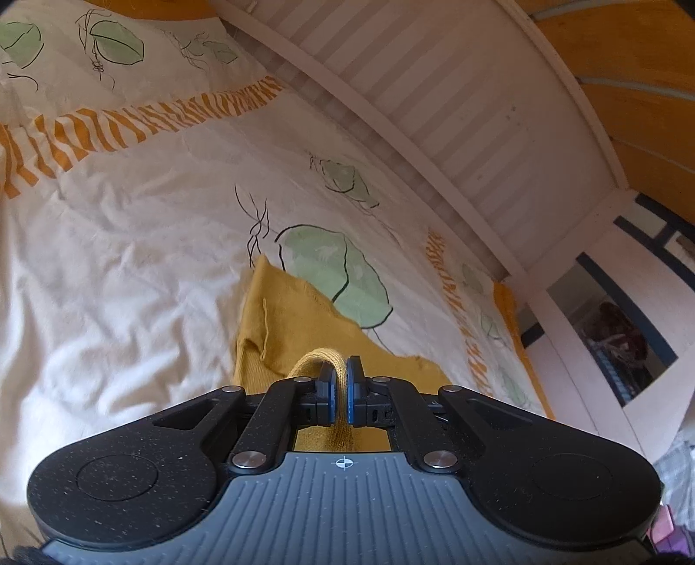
Q1. In this picture, how far from the camera is the mustard-yellow knit garment at (287, 322)?
a. 12.9 cm
b. 36.4 cm
c. 21.6 cm
d. 7.6 cm
A1. b

Q2. In this picture, how far from the camera is the leaf-printed bed sheet at (130, 243)?
a. 25.8 cm
b. 7.6 cm
c. 14.0 cm
A2. a

Q3. In this picture, how far from the camera is the point at (603, 336)?
a. 84.0 cm
b. 34.4 cm
c. 131.2 cm
d. 53.8 cm
A3. c

Q4. In this picture, how far from the camera is the point at (150, 307)?
a. 23.9 cm
b. 43.5 cm
A4. a

